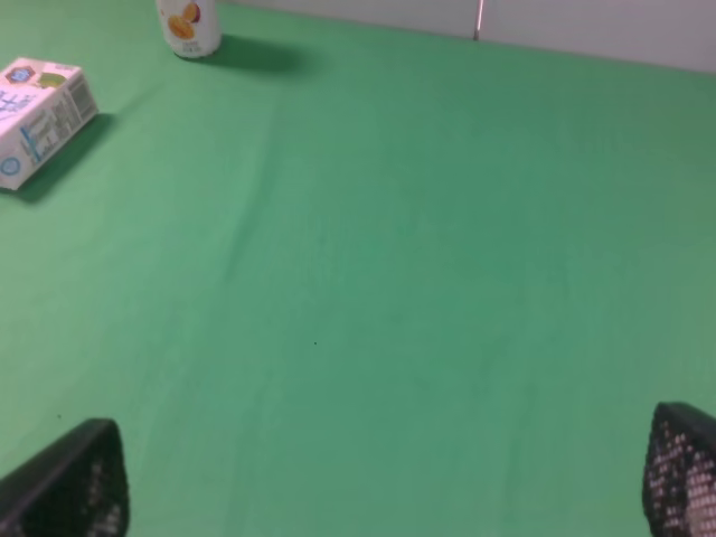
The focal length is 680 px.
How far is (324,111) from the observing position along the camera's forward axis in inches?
23.86

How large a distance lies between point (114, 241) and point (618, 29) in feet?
1.623

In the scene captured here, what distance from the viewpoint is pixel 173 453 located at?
39.0 cm

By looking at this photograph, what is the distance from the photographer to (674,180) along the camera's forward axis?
0.552m

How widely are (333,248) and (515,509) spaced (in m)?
0.217

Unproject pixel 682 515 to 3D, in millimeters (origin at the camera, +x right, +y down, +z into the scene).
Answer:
(49, 37, 104)

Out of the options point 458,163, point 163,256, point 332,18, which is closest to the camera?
point 163,256

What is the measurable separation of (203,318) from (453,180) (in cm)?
22.8

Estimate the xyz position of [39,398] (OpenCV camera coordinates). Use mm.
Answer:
(-192, 77, 411)

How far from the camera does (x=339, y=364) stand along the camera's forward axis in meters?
0.430

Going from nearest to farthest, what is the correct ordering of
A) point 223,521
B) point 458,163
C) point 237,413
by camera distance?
1. point 223,521
2. point 237,413
3. point 458,163

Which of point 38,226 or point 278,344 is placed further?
point 38,226

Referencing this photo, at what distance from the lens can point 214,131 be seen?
0.583 m

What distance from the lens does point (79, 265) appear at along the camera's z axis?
48.0cm

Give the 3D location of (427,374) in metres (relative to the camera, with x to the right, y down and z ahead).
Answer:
(0.042, 0.065, 0.426)

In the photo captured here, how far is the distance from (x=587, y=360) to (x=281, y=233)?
23.0cm

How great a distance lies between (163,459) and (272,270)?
0.490 feet

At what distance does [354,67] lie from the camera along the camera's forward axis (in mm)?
653

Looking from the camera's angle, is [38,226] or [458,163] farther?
[458,163]

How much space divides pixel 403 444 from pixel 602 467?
0.113 meters

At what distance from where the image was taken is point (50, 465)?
92 millimetres

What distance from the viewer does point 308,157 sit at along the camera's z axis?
56.3cm

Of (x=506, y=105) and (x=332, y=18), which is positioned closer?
(x=506, y=105)
